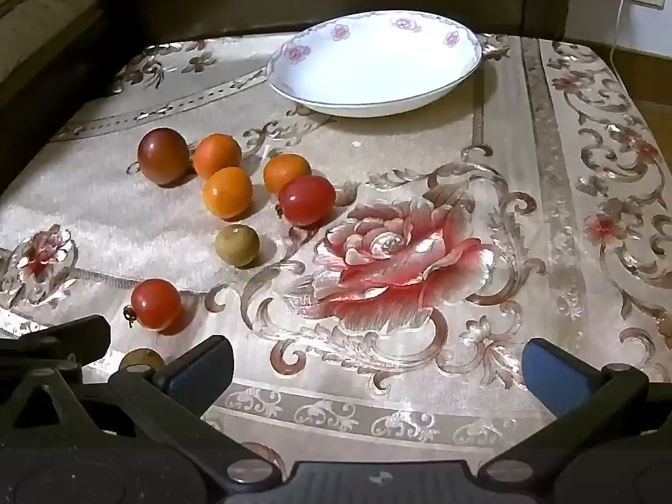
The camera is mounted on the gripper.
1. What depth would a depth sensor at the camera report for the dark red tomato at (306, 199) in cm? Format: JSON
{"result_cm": 25.2}
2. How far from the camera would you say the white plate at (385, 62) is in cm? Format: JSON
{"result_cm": 37.9}
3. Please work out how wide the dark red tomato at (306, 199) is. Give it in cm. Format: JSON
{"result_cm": 3.3}
